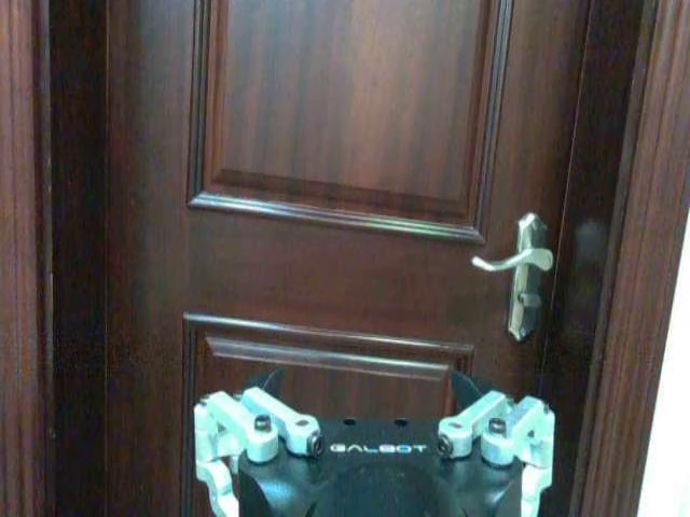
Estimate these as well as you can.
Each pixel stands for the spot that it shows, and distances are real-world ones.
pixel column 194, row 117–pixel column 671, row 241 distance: 0.61 m
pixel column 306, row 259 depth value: 0.51 m
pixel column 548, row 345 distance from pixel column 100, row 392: 0.65 m
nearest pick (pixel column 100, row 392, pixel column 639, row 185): pixel column 639, row 185
